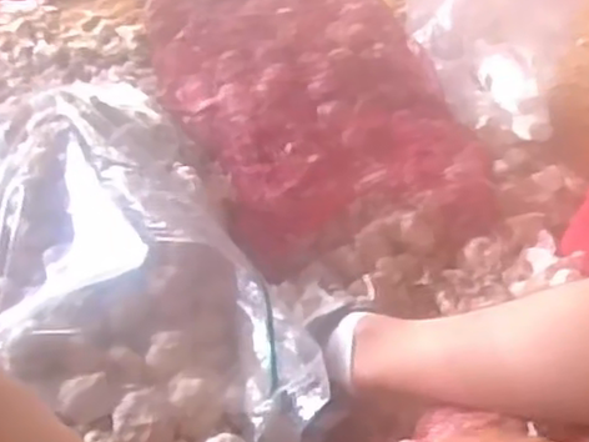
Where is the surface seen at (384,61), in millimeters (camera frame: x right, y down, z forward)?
(126, -222, 1176)

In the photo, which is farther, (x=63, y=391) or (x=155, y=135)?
(x=155, y=135)

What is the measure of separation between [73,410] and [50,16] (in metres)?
1.000

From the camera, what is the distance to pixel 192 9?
1.259 meters

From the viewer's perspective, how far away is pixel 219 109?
1.085m

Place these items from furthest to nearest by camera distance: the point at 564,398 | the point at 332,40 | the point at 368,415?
the point at 332,40 > the point at 368,415 > the point at 564,398

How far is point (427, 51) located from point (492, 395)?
0.662 metres

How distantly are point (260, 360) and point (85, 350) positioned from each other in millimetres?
173

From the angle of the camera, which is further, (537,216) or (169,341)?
(537,216)

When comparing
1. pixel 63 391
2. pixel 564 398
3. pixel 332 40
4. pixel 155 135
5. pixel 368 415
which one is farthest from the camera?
pixel 332 40

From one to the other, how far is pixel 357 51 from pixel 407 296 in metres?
0.361

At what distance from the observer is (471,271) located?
3.391 feet

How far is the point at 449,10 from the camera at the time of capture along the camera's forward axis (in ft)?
3.999

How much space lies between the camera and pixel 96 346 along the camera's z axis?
0.831 m

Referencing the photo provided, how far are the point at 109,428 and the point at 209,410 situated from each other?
10.0 centimetres

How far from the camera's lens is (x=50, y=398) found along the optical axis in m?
0.825

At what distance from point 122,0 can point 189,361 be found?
3.091 feet

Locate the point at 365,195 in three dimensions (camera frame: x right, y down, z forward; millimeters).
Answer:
(87, -32, 1048)

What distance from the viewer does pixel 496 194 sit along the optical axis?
1.047m

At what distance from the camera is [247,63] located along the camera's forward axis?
1.142 metres

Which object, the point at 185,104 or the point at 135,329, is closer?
the point at 135,329

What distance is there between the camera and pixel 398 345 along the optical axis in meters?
0.786

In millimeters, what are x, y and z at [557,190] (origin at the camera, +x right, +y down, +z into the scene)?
(349, -41, 1128)
